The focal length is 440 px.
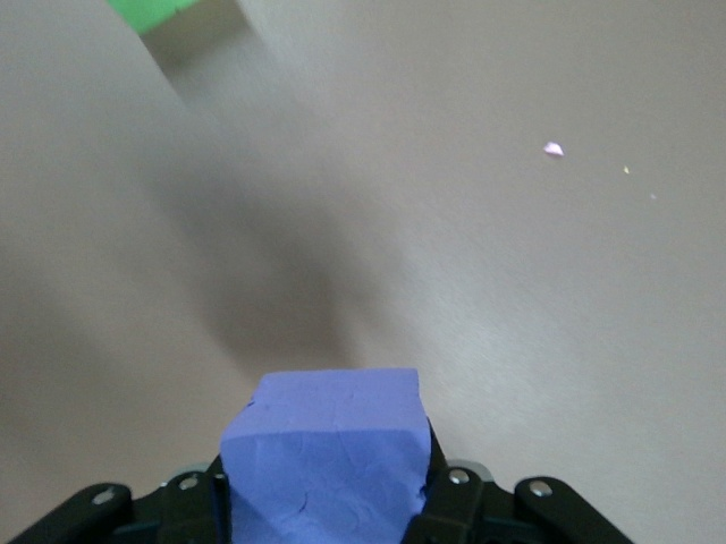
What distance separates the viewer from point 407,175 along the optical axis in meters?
0.269

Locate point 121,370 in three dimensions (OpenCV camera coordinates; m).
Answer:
(-0.154, 0.061, 0.276)

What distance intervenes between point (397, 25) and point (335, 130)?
0.074m

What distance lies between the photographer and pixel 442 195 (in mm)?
269

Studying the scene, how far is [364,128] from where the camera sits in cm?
26.8

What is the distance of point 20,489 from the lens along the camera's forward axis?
0.918 ft

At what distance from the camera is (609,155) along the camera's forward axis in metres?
0.266

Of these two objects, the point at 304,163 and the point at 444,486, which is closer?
the point at 444,486

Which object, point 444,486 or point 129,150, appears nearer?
point 444,486

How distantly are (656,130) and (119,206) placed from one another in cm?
33.4

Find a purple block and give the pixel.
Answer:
(322, 453)

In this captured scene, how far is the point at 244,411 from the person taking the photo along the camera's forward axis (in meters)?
0.146

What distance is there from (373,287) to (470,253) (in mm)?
63

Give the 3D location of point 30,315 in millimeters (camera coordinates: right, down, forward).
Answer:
(-213, 27, 275)

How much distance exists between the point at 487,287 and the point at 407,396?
0.445ft

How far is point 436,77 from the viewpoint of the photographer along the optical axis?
0.266 meters

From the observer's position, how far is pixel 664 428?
10.76 inches
